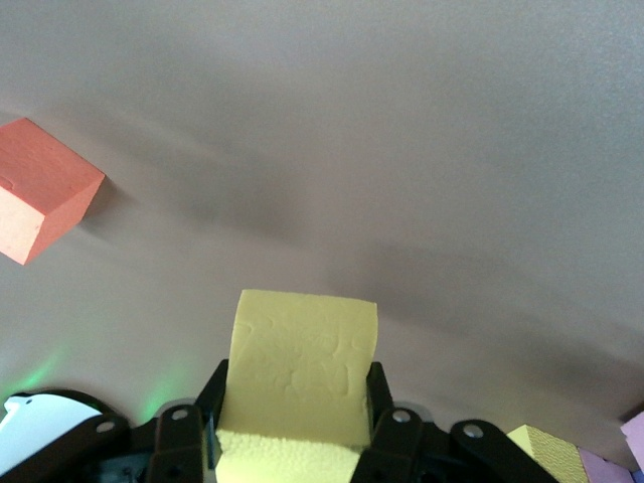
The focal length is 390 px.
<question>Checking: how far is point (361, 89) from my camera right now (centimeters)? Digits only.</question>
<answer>21.6</answer>
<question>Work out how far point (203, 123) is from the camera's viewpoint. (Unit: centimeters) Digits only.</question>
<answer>24.5</answer>
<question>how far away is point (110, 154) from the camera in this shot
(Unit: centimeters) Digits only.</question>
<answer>27.1</answer>
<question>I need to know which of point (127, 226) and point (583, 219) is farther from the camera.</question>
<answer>point (127, 226)</answer>
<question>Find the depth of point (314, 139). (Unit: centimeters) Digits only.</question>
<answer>23.8</answer>
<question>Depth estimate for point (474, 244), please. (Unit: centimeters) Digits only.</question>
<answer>26.2</answer>
